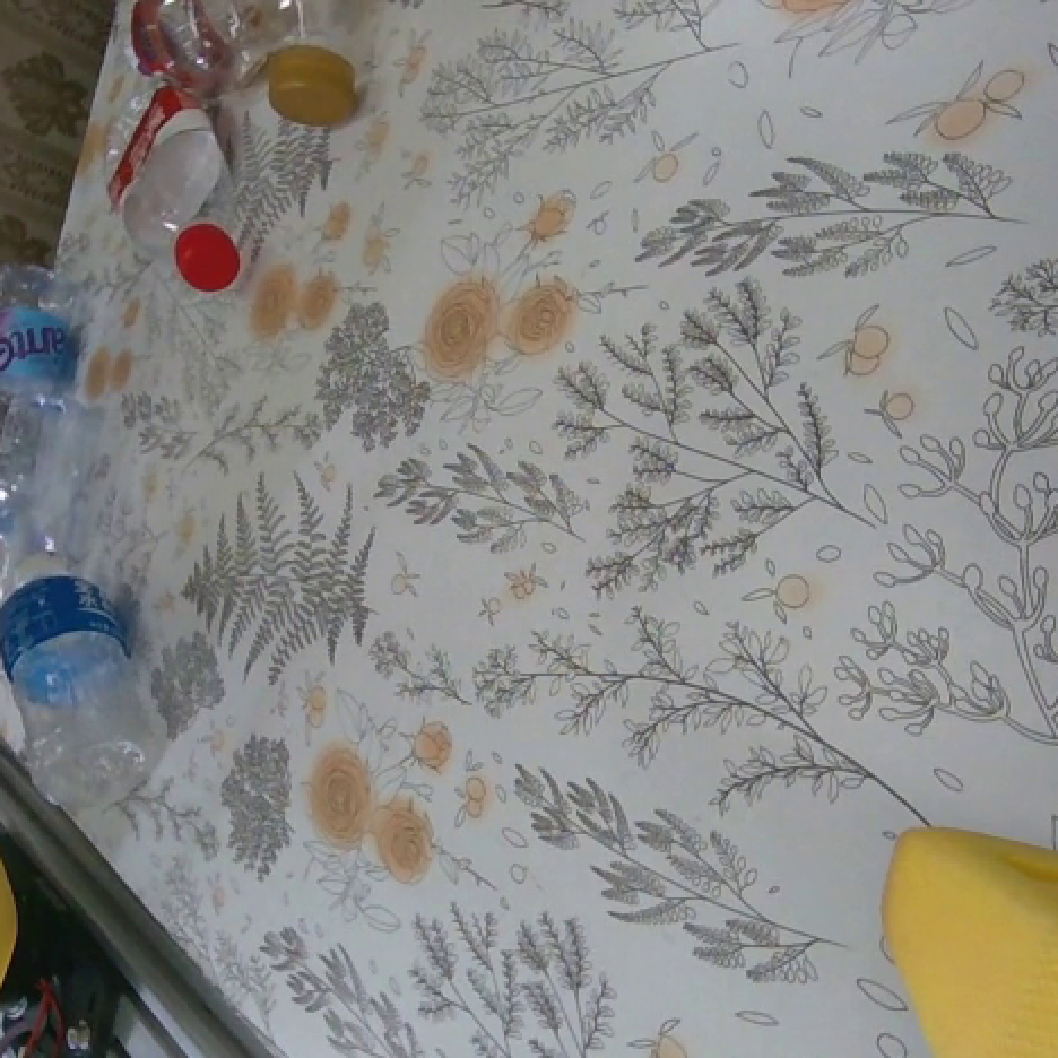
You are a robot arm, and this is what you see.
**How far is the red cap from me, looking through this camera?**
45.3 cm

**Distance between the bottle seen at (28, 371) and the red cap seen at (209, 258) please**
23.4 cm

**Quick one: is the red cap under 6 cm wide?**
Yep

**Compute the depth of the bottle seen at (28, 371) in camera coordinates.**
61.3 cm

